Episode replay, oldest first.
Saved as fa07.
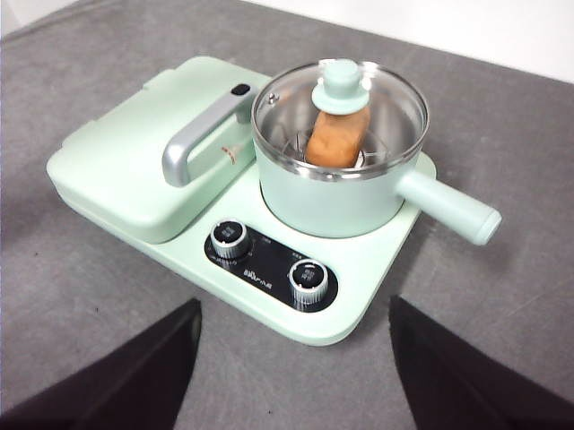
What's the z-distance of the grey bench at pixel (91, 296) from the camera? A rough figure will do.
16 in
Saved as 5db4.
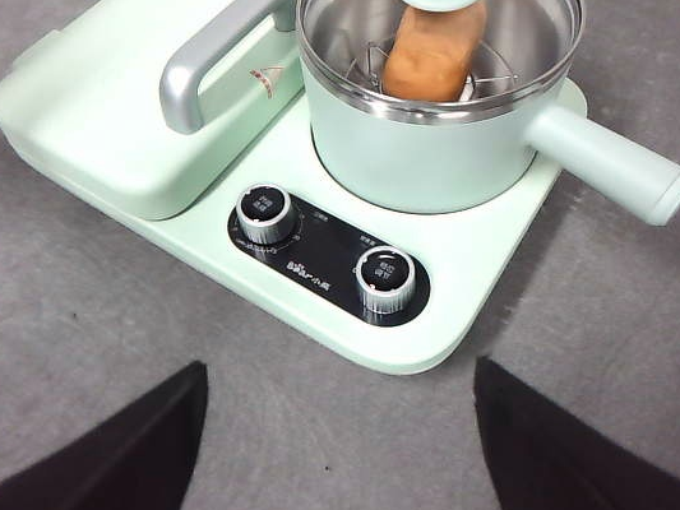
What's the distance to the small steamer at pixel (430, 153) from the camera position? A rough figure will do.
12 in
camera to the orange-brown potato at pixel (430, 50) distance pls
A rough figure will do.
12 in
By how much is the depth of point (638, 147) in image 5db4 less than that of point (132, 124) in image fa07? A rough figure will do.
6 in
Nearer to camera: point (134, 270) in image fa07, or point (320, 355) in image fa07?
Point (320, 355) in image fa07
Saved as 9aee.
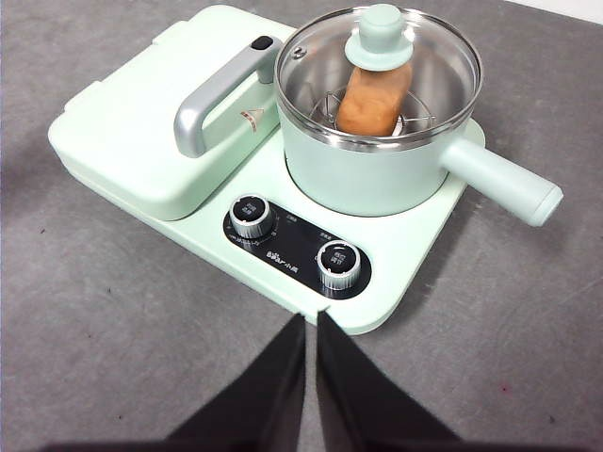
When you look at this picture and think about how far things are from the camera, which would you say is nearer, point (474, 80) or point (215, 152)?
Point (474, 80)
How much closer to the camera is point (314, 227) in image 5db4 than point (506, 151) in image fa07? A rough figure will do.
7 in
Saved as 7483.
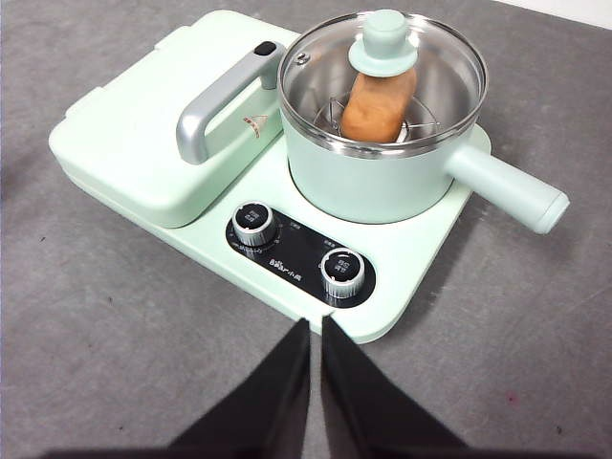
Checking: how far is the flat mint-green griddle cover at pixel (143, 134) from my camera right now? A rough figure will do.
15 in
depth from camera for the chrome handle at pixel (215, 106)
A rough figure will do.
14 in
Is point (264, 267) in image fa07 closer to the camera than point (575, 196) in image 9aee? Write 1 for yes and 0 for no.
1
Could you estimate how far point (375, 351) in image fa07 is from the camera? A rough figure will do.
15 in
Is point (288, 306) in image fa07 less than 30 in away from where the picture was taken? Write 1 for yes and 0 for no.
1
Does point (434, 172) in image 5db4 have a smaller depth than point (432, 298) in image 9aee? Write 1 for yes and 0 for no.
1
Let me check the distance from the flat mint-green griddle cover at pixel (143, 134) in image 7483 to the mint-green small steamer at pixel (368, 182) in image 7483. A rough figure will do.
8 in
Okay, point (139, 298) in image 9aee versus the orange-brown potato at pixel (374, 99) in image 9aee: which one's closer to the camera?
The orange-brown potato at pixel (374, 99) in image 9aee
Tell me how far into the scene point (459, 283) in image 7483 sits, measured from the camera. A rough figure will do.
15 in
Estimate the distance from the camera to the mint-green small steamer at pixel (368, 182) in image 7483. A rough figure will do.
12 in
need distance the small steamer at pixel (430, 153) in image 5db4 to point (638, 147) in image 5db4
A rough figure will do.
4 in
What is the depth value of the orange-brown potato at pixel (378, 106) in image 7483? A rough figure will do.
13 in
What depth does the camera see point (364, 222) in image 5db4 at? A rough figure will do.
14 in
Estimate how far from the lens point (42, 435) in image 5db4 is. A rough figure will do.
14 in
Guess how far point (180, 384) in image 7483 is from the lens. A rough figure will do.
14 in
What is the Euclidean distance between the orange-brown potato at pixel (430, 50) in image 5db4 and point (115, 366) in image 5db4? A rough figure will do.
11 in
